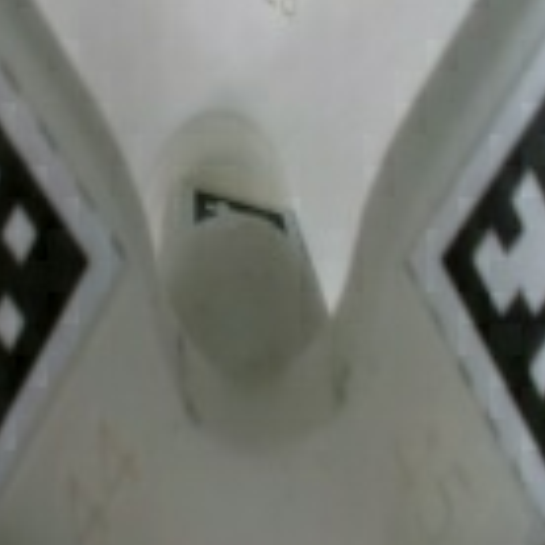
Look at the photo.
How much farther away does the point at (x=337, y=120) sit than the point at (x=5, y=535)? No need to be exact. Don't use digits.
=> One hundred eight millimetres.
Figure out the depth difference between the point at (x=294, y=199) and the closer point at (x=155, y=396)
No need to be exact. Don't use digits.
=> One hundred ten millimetres.
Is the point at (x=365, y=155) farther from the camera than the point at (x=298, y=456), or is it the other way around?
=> The point at (x=365, y=155).
